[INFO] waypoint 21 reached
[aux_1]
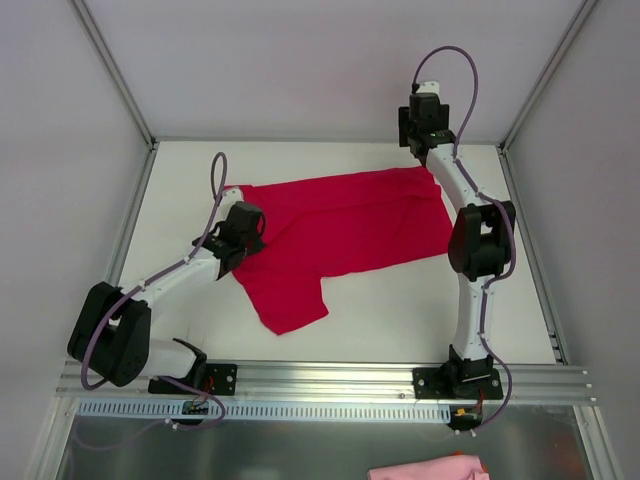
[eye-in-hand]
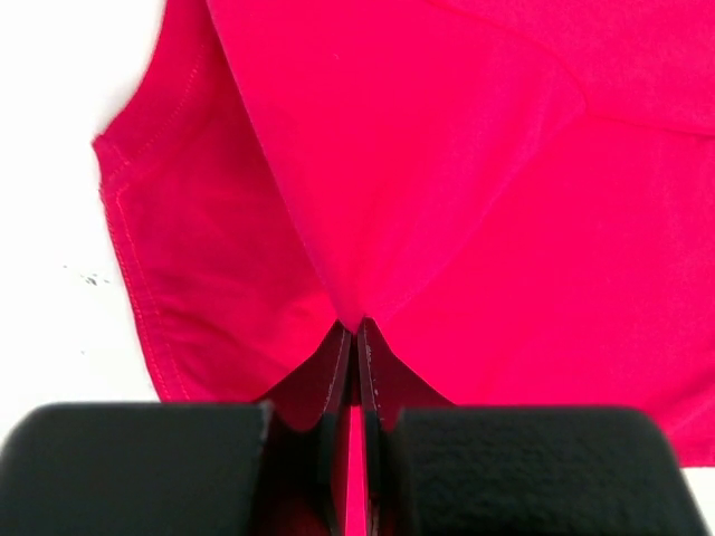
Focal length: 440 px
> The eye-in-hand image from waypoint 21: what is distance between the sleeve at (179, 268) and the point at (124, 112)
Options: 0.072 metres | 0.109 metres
0.072 metres
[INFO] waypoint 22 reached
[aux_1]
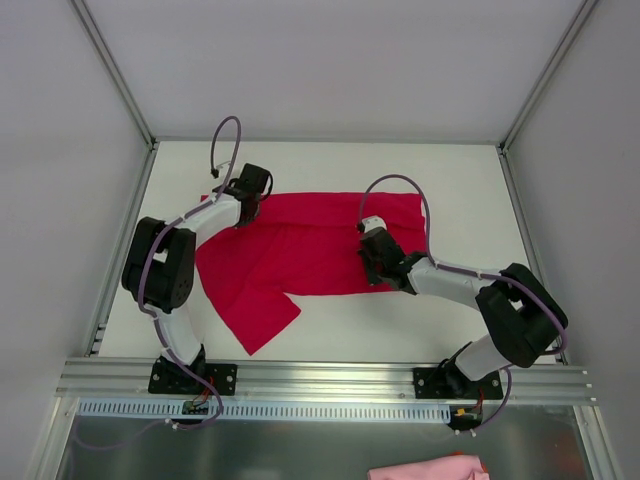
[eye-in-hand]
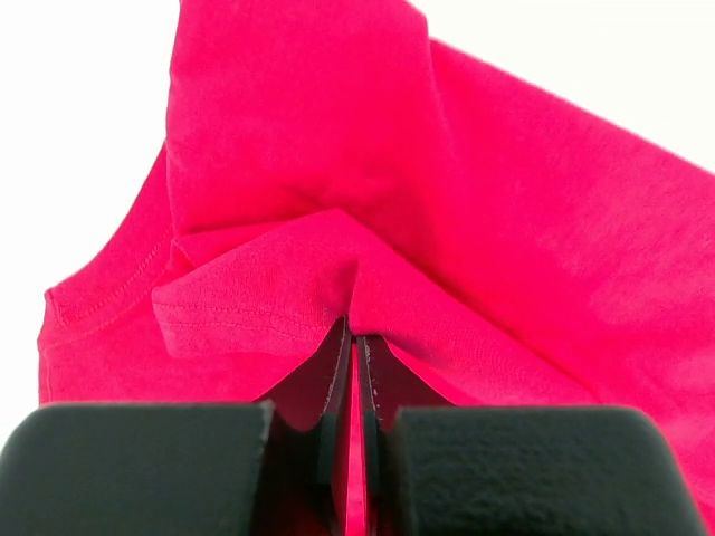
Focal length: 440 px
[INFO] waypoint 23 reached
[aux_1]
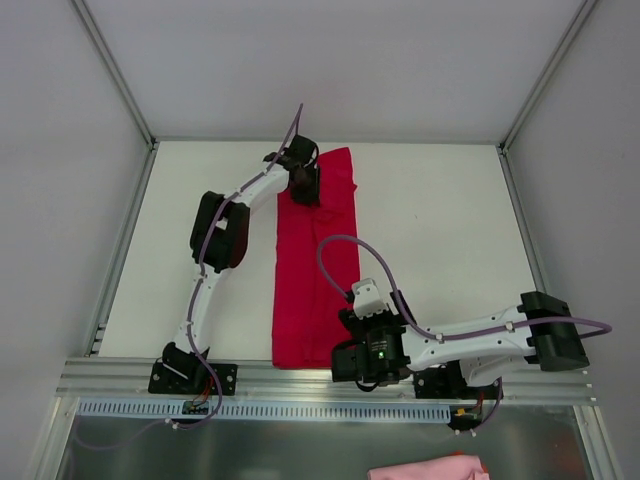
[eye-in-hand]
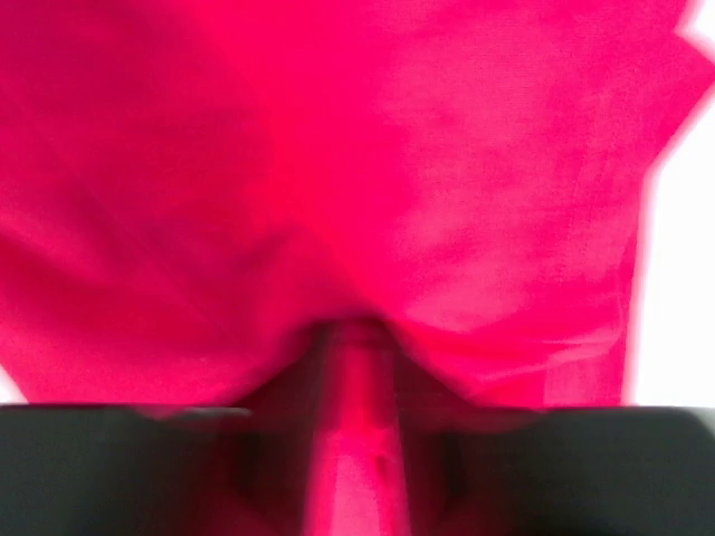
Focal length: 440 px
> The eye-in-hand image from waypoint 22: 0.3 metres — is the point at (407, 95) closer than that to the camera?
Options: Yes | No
Yes
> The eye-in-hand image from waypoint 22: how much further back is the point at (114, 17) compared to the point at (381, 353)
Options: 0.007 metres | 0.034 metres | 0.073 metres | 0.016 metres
0.073 metres
